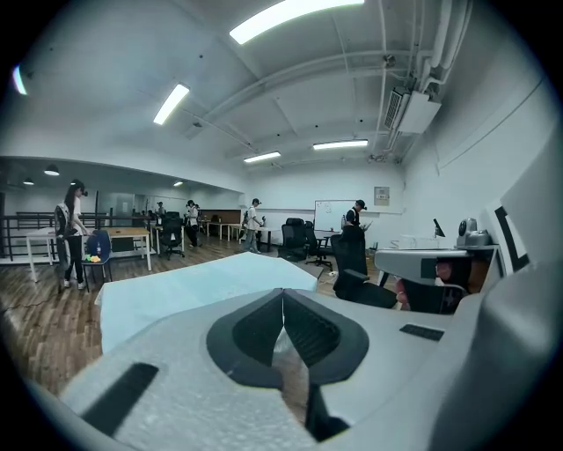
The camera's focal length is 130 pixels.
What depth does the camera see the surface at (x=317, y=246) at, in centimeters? 304.3 centimeters
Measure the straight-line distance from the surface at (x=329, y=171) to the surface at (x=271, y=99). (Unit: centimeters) 263.0 centimeters
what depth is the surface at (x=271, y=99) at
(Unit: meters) 2.045 meters
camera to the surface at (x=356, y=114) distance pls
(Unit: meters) 1.988 meters
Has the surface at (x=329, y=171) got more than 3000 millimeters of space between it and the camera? yes
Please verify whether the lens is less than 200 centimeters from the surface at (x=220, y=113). no
